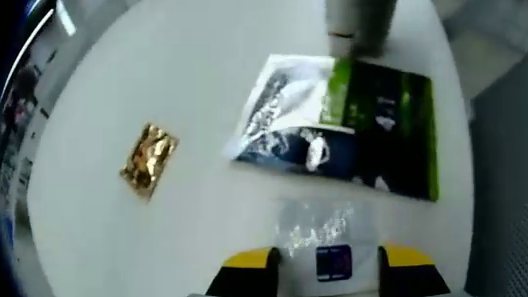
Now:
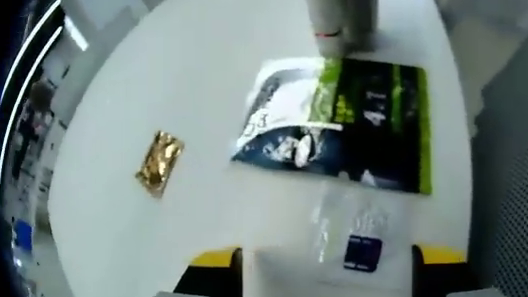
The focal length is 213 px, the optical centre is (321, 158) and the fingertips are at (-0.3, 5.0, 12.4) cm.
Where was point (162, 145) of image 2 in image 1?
[152, 141]
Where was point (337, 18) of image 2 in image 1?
[354, 20]
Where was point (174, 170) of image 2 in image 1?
[166, 168]
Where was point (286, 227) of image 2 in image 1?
[294, 233]
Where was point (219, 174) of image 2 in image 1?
[218, 174]
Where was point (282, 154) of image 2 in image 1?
[291, 156]
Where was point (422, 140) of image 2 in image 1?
[430, 148]
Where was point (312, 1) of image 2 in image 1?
[334, 0]
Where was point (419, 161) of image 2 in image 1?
[428, 168]
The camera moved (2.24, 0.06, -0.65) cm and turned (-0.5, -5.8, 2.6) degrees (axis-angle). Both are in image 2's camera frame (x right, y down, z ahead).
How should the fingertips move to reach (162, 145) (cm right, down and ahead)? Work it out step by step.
Match in image 1: (152, 141)
Lens distortion: large, but it has little effect on this depth
Without the rotation = (152, 141) rotated by (0.5, 5.8, -2.6) degrees = (184, 147)
Shift in x = 184 − 162 = 22 px
Pixels from centre = 184 − 321 = -137 px
Depth = (focal length × move right − pixels from centre × move ahead) ÷ shift = (213 × 2.24 − (-137) × (-0.65)) ÷ 22 = (477.12 − 89.05) ÷ 22 = 388.07 ÷ 22 = 17.6 cm
Right of the camera ≈ -16.4 cm
Down from the camera ≈ -1.3 cm
Offset = (right, down, depth) − fingertips = (-16.4, -1.3, 17.6) − (-0.3, 5.0, 12.4) = (-16.1, -6.3, 5.2) cm
Would closing now pinch that exact spot? no
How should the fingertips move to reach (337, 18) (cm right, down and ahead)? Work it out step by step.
Match in image 1: (354, 20)
Lens distortion: large, but it has little effect on this depth
Without the rotation = (354, 20) rotated by (0.5, 5.8, -2.6) degrees = (370, 13)
Shift in x = 370 − 337 = 33 px
Pixels from centre = 370 − 321 = 49 px
Depth = (focal length × move right − pixels from centre × move ahead) ÷ shift = (213 × 2.24 − 49 × (-0.65)) ÷ 33 = (477.12 − (-31.85)) ÷ 33 = 508.97 ÷ 33 = 15.4 cm
Right of the camera ≈ 1.4 cm
Down from the camera ≈ -12.0 cm
Offset = (right, down, depth) − fingertips = (1.4, -12.0, 15.4) − (-0.3, 5.0, 12.4) = (1.7, -17.0, 3.0) cm
Would closing now pinch that exact spot? no
